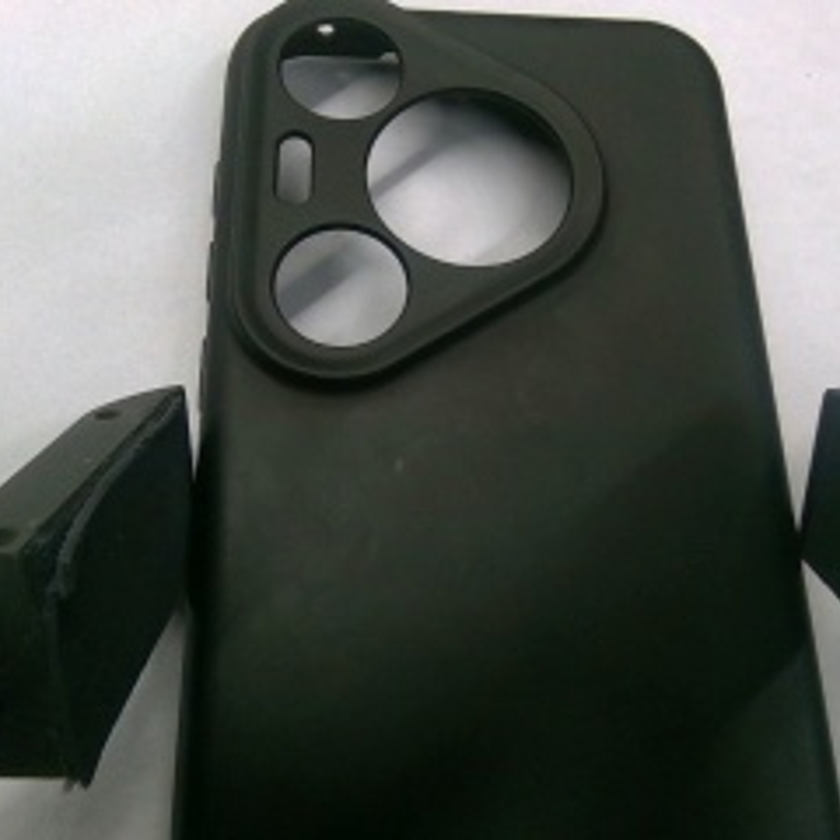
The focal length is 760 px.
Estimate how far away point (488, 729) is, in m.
0.083
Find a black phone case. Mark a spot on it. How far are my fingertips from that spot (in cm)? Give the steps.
Where the fingertips would meet: pixel (488, 463), depth: about 11.2 cm
Black phone case: pixel (505, 659), depth: about 8.5 cm
Forward = object depth - fingertip depth = 8.5 - 11.2 = -2.7 cm
Right of the fingertips: about -0.1 cm
Down from the fingertips: about 2.0 cm
Total distance = sqrt(forward^2 + right^2 + down^2) = sqrt((-2.7)^2 + (-0.1)^2 + 2.0^2) = 3.4 cm
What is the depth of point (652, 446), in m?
0.092
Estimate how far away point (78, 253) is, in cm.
11.3
